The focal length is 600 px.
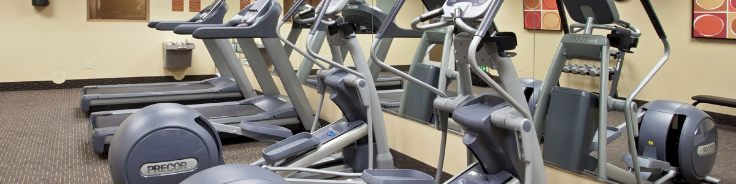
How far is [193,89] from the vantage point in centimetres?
639

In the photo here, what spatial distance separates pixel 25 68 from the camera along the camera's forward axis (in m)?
7.64

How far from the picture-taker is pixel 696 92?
2.81 meters

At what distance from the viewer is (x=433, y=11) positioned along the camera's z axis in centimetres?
229

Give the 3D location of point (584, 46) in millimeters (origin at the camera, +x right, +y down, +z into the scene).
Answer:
(992, -210, 2742)

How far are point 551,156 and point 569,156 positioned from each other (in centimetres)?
10

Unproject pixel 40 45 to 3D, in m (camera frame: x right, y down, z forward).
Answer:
(-4.20, -0.60, 7.66)

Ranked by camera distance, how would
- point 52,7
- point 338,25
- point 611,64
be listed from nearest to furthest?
point 611,64 < point 338,25 < point 52,7

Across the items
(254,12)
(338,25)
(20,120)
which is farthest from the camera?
(20,120)

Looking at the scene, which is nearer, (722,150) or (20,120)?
(722,150)

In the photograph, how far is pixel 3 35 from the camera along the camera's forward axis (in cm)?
743

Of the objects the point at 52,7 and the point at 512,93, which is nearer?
the point at 512,93

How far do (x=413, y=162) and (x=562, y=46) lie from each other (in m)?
1.33

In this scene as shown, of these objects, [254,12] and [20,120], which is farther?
[20,120]

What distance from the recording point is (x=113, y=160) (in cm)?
284

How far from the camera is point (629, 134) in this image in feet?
8.61

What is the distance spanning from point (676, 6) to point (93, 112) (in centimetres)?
484

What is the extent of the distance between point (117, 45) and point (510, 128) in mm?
7056

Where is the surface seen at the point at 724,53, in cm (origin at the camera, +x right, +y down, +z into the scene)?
(166, -18, 278)

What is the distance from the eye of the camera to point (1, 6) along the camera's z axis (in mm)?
7375

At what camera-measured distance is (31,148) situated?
4.32 meters

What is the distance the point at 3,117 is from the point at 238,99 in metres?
2.16

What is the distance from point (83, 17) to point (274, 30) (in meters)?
4.86
